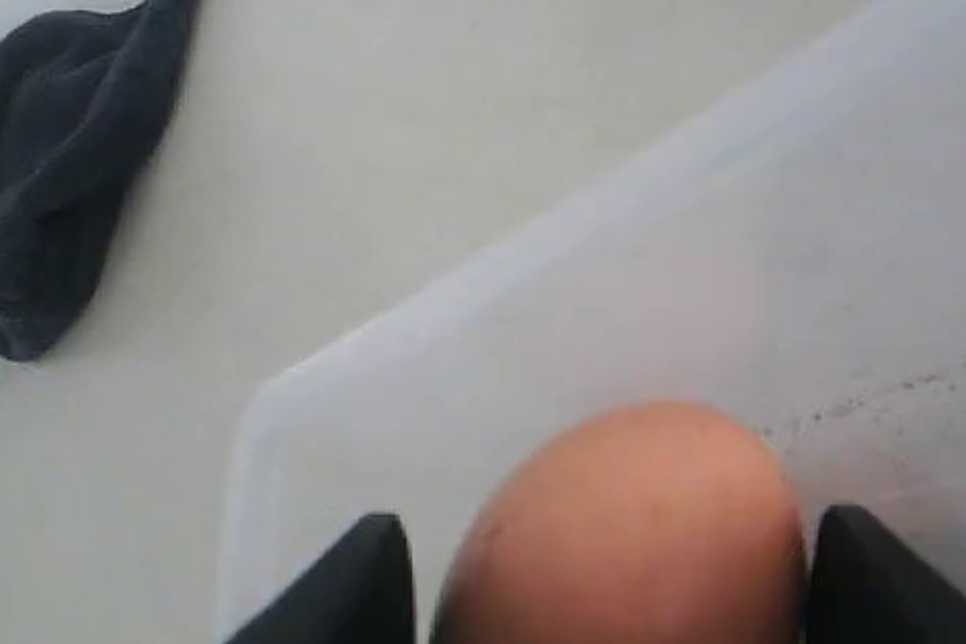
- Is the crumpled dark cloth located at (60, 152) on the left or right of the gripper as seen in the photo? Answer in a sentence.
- That's left.
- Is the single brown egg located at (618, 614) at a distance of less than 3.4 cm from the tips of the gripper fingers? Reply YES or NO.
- YES.
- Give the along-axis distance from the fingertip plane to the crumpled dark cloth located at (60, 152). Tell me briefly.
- Roughly 30.6 cm ahead of the tips.
